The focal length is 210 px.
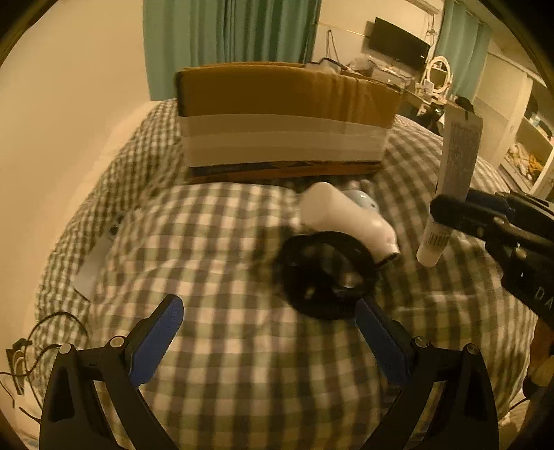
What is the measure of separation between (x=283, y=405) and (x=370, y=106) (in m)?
0.245

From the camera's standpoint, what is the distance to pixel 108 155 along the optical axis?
46.3 cm

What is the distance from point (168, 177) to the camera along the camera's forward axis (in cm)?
22.1

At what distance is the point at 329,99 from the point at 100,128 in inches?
26.83

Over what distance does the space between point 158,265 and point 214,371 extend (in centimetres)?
8.7

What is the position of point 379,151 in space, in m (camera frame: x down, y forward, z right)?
(-0.098, 0.204, 0.125)

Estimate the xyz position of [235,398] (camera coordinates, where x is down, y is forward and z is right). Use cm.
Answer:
(8.9, 9.2, -1.8)

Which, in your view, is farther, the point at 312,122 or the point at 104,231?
the point at 104,231

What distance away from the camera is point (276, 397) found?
0.096 m

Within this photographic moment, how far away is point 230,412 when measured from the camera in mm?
86

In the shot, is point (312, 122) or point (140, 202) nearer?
point (312, 122)

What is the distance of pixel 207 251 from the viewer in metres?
0.157

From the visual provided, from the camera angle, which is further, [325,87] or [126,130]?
[126,130]

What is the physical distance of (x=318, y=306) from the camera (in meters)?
0.135

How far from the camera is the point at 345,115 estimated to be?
162 millimetres

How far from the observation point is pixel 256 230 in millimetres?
168

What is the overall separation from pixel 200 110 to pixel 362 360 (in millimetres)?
220
